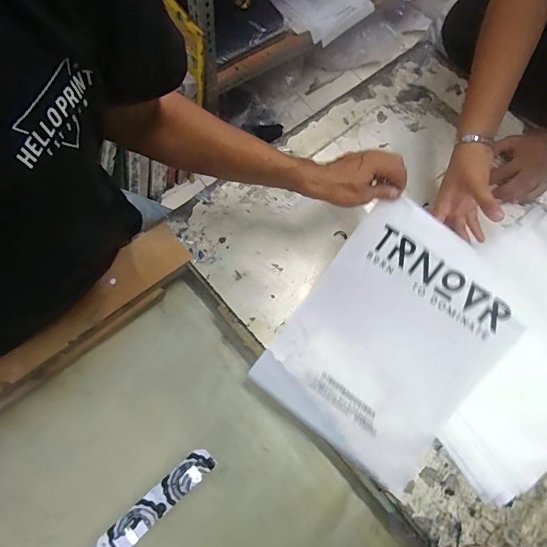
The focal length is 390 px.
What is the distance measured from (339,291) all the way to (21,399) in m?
0.452

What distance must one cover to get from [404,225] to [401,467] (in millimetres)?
318

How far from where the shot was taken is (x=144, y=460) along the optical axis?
0.512m

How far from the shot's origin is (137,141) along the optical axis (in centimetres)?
40.5

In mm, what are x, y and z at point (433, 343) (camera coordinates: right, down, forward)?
(214, 94, 518)

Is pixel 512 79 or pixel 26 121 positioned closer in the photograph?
pixel 26 121

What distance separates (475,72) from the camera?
66.3 cm

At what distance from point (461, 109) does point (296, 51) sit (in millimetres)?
736

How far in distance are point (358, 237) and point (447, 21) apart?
595mm

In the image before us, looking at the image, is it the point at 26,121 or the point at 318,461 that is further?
the point at 318,461

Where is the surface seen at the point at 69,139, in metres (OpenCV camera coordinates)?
(-0.137, -0.090, 0.260)

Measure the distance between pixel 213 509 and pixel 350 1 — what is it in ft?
4.938

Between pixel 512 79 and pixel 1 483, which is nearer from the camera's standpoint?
pixel 1 483

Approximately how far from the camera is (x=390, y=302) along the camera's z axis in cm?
53.3

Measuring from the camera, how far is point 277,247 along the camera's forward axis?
0.597 metres

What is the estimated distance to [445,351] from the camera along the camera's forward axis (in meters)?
0.515

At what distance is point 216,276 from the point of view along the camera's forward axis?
22.51 inches

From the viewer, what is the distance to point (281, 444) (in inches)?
20.74

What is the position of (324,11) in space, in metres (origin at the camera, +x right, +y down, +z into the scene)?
(0.168, -0.865, 1.277)

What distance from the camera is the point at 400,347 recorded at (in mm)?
530

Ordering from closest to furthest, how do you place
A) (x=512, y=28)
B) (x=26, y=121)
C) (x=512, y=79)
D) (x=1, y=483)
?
(x=26, y=121)
(x=1, y=483)
(x=512, y=28)
(x=512, y=79)

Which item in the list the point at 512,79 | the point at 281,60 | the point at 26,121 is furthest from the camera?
the point at 281,60

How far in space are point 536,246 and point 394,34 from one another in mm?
1324
